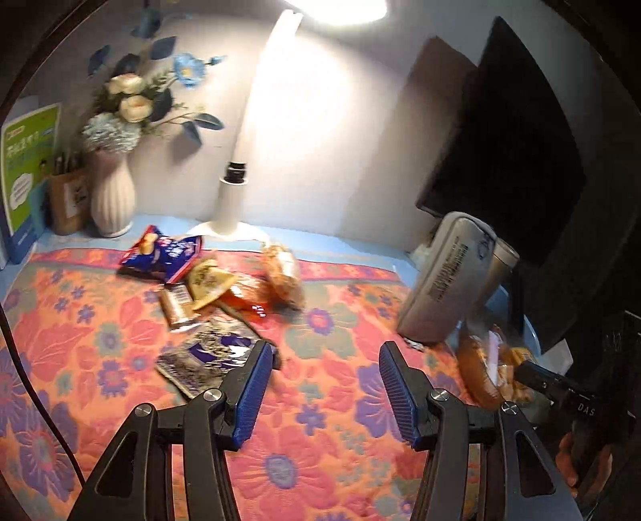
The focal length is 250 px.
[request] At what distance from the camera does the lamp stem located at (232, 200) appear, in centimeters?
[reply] Roughly 37.5 centimeters.
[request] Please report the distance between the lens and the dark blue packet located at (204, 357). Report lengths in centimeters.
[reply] Looks like 20.4 centimeters.
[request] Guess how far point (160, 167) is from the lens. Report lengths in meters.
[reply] Looks like 0.355 meters.
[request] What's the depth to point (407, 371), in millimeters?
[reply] About 91 millimeters from the camera.
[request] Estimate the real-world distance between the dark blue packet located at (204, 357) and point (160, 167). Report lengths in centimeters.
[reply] 37.9 centimeters or so.
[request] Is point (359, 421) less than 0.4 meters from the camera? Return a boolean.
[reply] true
